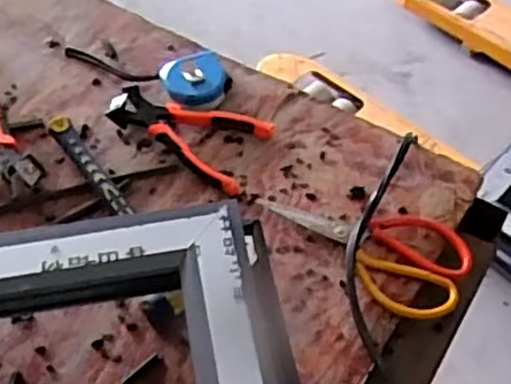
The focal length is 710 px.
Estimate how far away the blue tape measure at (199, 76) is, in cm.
77.7
